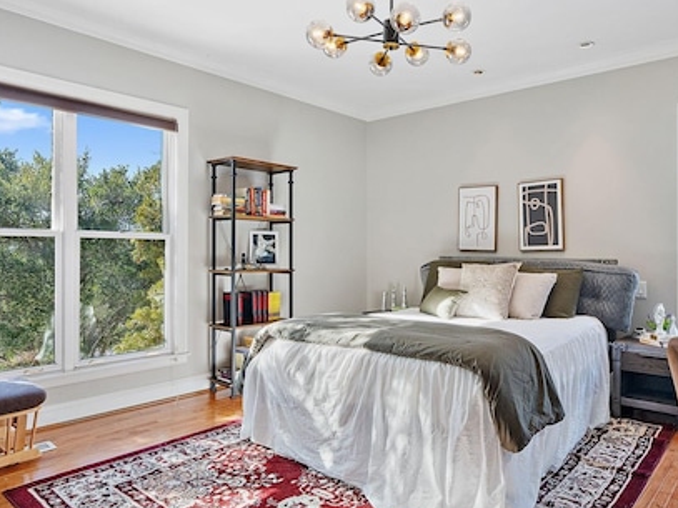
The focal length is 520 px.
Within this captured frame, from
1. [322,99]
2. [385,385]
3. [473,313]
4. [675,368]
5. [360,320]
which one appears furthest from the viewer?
[322,99]

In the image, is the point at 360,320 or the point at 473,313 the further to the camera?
the point at 473,313

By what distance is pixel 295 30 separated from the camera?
3766mm

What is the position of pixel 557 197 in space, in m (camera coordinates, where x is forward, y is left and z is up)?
(4.19, -1.85, 0.48)

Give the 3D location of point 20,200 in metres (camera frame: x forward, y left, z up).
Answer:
(3.68, 2.03, 0.34)

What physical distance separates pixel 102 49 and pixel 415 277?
325 cm

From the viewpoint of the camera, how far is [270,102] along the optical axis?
4914 millimetres

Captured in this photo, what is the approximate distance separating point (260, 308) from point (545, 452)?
8.92ft

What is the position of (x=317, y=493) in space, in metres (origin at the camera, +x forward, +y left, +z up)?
(2.47, 0.10, -1.15)

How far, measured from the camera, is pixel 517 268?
392 centimetres

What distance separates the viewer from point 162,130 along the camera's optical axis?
4293 millimetres

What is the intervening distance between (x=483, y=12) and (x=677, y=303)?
2474 millimetres

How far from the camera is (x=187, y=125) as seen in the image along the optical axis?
4.35 metres

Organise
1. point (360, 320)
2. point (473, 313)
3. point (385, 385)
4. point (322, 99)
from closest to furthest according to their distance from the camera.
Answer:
point (385, 385) → point (360, 320) → point (473, 313) → point (322, 99)

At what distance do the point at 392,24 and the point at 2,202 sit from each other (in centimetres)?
274

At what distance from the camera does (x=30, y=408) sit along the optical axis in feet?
9.93

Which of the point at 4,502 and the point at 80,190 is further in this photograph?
the point at 80,190

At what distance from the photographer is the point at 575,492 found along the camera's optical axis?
231 cm

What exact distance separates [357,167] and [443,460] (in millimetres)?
3986

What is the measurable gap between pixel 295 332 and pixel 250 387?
0.50 meters

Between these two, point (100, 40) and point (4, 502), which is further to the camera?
point (100, 40)

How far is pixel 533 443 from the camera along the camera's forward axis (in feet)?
7.12

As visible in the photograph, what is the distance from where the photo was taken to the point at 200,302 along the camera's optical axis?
442 cm
